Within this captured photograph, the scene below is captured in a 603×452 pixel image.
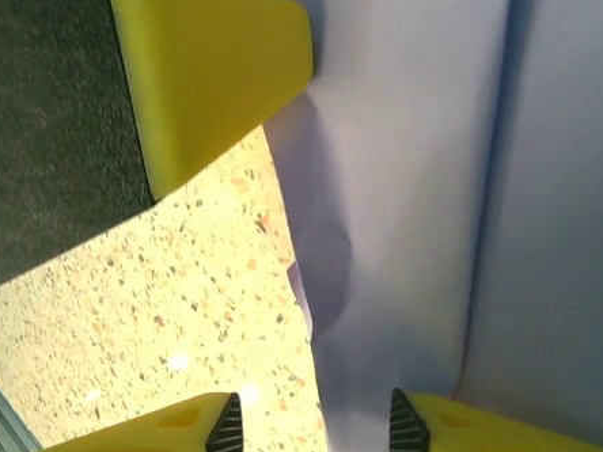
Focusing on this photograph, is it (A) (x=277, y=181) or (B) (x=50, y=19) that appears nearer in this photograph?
(B) (x=50, y=19)

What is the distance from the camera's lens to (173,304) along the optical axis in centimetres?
15.6

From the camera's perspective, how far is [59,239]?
0.079 meters

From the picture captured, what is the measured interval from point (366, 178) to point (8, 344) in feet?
0.814

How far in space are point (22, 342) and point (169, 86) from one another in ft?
0.757

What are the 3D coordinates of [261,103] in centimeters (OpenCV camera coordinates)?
(-0.7, -2.1, 9.0)

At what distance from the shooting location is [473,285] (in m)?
0.089

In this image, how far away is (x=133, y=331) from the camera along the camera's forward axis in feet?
0.578

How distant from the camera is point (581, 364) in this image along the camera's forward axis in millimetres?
80

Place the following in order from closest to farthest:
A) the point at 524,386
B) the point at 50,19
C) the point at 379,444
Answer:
1. the point at 50,19
2. the point at 524,386
3. the point at 379,444

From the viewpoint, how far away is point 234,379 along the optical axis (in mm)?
142

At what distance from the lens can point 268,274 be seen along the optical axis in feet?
0.408

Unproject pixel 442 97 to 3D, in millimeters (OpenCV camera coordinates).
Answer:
(23, -21, 86)

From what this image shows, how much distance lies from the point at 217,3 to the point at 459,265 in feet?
0.187

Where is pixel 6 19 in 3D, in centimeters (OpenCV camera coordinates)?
(-3.6, -2.5, 6.5)

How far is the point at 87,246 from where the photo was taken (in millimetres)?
187

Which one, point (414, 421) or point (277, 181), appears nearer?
point (414, 421)

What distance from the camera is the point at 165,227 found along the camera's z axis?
0.494 ft

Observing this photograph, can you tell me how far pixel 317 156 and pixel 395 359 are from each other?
43 mm

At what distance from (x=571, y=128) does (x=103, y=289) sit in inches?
6.22

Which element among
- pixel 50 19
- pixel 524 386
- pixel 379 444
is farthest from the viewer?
pixel 379 444

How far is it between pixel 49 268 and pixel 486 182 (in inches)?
7.33

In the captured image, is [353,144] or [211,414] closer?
[211,414]
